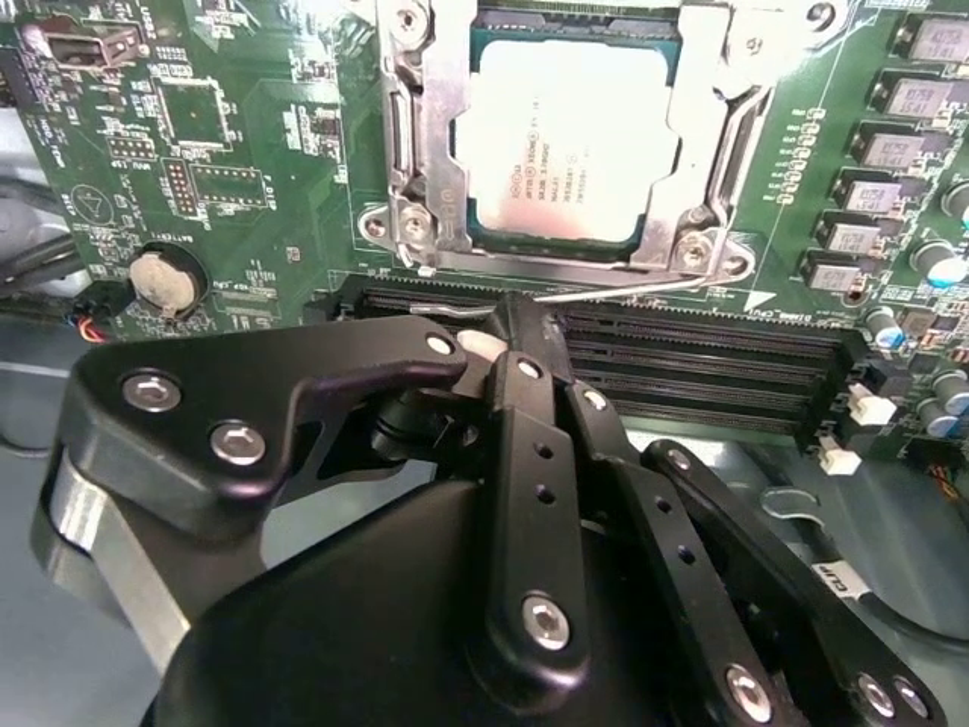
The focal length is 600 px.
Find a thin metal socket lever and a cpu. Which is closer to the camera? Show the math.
Thin metal socket lever: pixel (638, 288), depth ≈ 16.1 cm
Cpu: pixel (568, 144), depth ≈ 13.4 cm
Comparison: 13.4 < 16.1
Closer: cpu
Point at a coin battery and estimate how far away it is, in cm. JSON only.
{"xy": [164, 282], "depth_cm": 18.0}
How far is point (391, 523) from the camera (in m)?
0.076
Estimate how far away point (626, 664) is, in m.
0.071
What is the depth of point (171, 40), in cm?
14.1
